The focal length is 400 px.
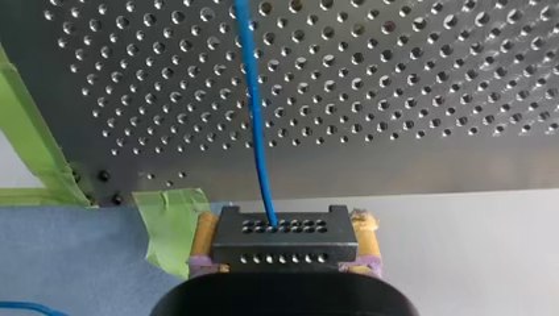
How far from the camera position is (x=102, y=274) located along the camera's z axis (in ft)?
1.539

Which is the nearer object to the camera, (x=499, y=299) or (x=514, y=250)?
(x=514, y=250)

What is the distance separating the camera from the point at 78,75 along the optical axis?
30.1 cm

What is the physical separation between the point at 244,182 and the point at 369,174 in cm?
11.2

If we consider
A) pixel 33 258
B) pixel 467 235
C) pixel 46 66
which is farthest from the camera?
pixel 33 258

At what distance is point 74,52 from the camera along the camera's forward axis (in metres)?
0.289

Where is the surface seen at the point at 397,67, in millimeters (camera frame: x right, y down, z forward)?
(84, -74, 288)

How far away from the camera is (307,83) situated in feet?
0.975

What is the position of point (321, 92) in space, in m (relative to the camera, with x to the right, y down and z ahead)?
(0.030, -0.058, 0.301)

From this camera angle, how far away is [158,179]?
365mm

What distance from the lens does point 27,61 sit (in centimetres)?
29.5

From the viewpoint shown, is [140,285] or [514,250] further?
[140,285]

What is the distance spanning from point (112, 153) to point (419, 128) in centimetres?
26.1

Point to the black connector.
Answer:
(284,244)

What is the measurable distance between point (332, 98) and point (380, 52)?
4.8cm

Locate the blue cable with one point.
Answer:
(255, 112)

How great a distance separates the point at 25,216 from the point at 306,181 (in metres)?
0.303

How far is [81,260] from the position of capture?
1.500ft

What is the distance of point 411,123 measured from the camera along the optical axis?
31.5 cm
